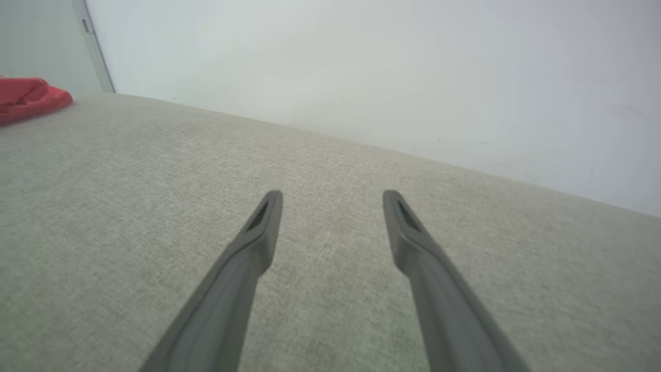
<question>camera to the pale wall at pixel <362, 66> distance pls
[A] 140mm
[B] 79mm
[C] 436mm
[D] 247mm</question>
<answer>C</answer>
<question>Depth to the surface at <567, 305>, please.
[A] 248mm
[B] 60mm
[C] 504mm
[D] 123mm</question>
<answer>D</answer>
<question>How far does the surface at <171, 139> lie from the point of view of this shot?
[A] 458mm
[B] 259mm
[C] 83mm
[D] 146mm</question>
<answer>B</answer>
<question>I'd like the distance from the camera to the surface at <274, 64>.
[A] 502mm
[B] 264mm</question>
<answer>A</answer>
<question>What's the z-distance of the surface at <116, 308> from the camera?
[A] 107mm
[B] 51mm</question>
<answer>A</answer>
